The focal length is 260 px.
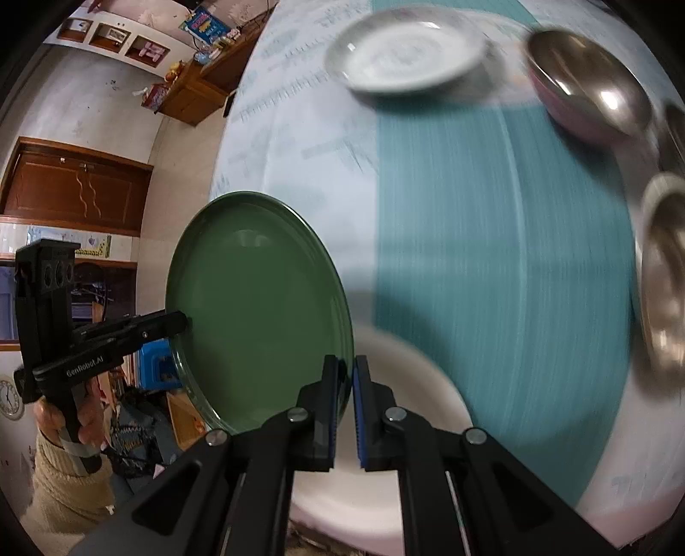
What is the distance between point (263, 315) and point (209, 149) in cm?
213.2

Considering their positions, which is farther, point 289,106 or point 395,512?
point 289,106

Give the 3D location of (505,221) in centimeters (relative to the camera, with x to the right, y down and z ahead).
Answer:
(11.9, -5.4, 16.1)

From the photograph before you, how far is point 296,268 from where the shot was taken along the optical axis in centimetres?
12.5

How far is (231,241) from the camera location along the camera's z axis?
5.75 inches

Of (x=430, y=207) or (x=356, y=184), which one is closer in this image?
(x=430, y=207)

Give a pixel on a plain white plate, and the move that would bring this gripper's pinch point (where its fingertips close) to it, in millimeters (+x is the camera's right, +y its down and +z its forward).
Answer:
(425, 400), offset (58, 41, 43)

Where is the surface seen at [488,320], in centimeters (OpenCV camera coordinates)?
(10.4, 1.9, 16.7)

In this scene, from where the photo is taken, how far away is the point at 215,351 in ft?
0.523

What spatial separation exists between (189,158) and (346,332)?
8.142ft

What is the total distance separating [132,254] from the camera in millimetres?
2285

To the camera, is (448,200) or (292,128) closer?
(448,200)

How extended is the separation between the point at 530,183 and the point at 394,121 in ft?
0.433

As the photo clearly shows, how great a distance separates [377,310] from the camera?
208mm

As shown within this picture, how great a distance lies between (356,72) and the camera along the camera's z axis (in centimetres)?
21.8

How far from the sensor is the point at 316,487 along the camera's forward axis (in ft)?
0.750

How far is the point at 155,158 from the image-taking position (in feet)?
7.520

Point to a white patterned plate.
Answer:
[402,56]

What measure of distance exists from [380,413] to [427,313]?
12.4 centimetres
